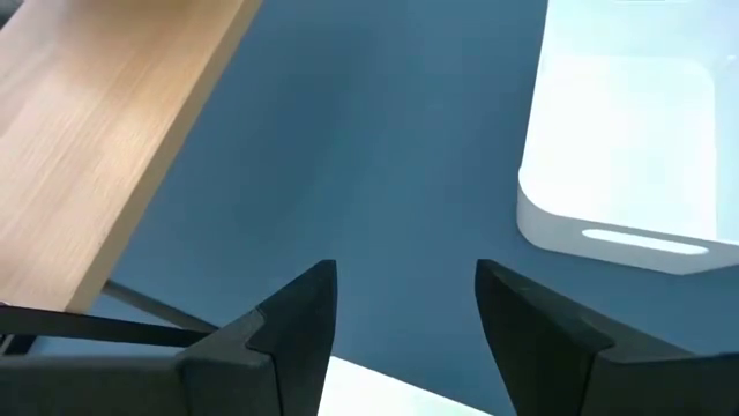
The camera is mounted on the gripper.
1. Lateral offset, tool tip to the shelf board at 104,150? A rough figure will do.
Left: 154mm.
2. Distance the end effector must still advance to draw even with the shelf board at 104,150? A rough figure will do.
~100mm.
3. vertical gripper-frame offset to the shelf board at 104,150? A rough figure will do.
Up: 18mm.
